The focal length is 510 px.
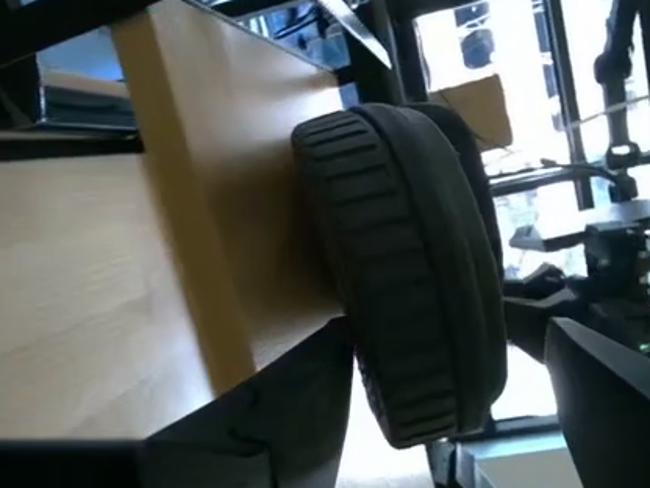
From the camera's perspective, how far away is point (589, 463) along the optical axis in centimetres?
6.9

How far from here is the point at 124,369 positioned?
30.7 cm

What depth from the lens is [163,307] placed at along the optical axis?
1.165 ft

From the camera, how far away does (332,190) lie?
112mm

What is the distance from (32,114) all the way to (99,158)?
0.089 metres

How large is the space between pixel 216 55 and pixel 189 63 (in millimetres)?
19

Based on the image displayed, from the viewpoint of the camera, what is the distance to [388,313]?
0.107m

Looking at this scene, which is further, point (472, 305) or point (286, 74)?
point (286, 74)

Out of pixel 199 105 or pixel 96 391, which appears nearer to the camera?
pixel 199 105

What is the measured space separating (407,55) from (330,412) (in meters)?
0.762

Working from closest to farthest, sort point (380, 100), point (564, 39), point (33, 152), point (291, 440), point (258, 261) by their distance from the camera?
point (291, 440) < point (258, 261) < point (33, 152) < point (380, 100) < point (564, 39)

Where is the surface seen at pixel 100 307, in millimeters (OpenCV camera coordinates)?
(-124, 36, 300)

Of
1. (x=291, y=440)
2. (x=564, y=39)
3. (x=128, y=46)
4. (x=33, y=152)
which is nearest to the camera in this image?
(x=291, y=440)

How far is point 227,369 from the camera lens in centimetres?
14.6

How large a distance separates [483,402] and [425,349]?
19mm

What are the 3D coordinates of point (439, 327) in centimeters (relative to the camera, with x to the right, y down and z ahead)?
(2.5, 1.8, 10.8)

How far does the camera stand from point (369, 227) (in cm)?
10.8

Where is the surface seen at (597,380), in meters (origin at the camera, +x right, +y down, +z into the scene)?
(0.040, 0.020, 0.069)

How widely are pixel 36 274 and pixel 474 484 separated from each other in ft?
1.218

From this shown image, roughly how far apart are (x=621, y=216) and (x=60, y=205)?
384 millimetres

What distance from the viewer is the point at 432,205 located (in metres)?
0.109

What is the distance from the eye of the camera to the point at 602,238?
35.9 centimetres

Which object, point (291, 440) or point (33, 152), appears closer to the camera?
point (291, 440)
